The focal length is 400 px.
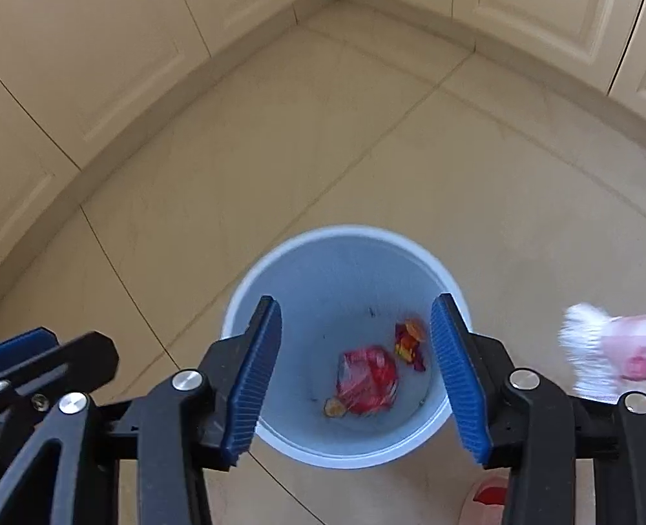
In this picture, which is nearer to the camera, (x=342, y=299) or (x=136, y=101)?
(x=342, y=299)

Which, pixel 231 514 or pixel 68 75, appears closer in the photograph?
pixel 231 514

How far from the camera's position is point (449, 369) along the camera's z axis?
0.318 ft

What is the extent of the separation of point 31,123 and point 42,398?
0.859 metres

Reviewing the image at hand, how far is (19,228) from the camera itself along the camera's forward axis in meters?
0.778

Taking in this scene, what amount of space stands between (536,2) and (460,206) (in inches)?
17.78

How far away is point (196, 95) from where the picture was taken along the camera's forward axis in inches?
37.51

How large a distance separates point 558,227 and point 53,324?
3.563 feet

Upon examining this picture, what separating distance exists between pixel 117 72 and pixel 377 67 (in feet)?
2.036

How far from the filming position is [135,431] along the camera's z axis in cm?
7.1

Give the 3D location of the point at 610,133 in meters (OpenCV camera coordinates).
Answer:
(0.627, -0.262, 0.673)

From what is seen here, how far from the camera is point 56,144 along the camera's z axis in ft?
2.430

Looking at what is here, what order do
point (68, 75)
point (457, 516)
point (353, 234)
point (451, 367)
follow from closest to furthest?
point (451, 367), point (353, 234), point (457, 516), point (68, 75)

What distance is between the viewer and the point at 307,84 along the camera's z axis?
0.899 m

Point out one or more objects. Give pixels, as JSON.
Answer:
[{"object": "blue bin", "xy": [250, 296]}]

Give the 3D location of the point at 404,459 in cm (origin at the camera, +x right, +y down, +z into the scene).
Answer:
(11.4, 30.1, 54.3)

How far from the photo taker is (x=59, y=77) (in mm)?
644

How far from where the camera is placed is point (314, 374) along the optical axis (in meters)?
0.608
